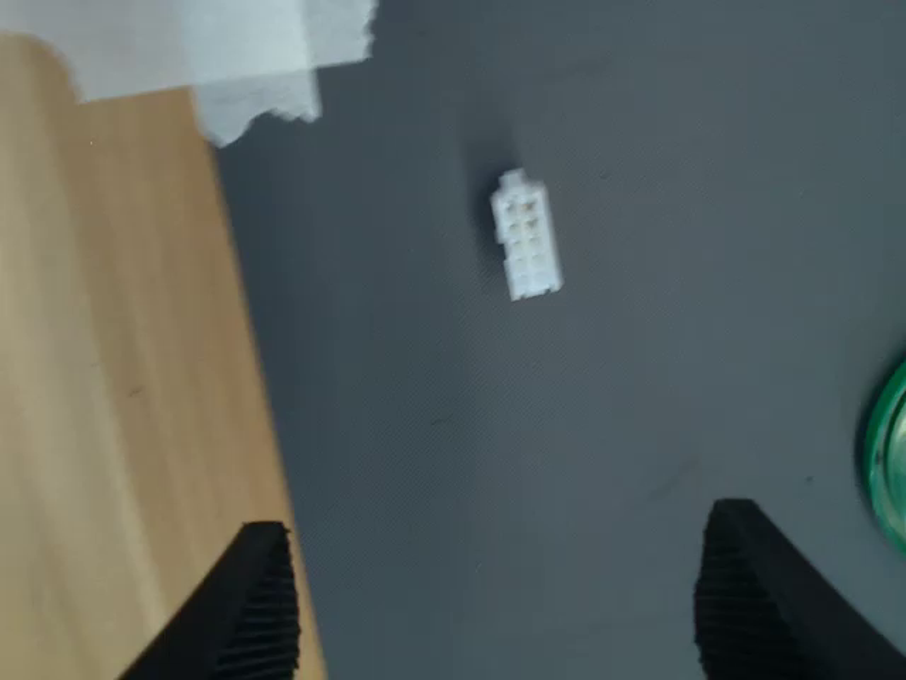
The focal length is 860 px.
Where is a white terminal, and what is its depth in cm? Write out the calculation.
Location: (524, 257)
Endpoints: (514, 169), (535, 295)
Span in the image = √((535 - 514)² + (295 - 169)²) = 128 px
Real span ≈ 3.3 cm
Distance = focal length × real span / span in the image = 860 × 3.3 / 128 = 22.2 cm
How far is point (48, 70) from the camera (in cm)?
21.5
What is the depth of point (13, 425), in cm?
24.1
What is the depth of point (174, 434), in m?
0.243
